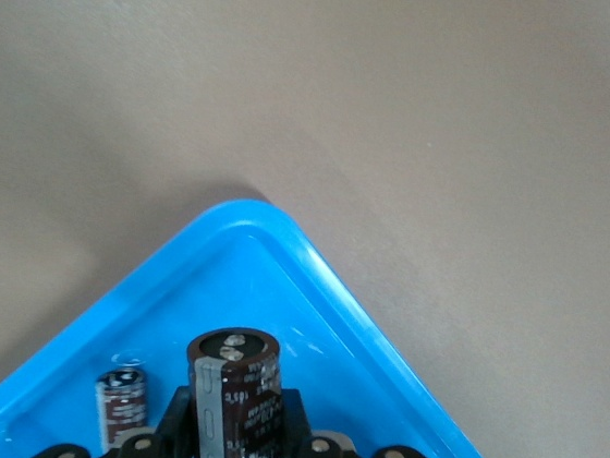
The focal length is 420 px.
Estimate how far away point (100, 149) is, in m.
0.241
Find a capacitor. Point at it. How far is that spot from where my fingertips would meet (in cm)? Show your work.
Where the fingertips would meet: pixel (238, 426), depth ≈ 16.4 cm
Capacitor: pixel (233, 362), depth ≈ 12.9 cm
Ahead = object depth - fingertip depth = 12.9 - 16.4 = -3.5 cm
Right of the fingertips ≈ 0.1 cm
Down from the fingertips ≈ -3.3 cm
Distance = √(ahead² + right² + down²) = √((-3.5)² + 0.1² + (-3.3)²) = 4.8 cm
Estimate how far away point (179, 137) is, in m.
0.242
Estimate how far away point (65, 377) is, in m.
0.271
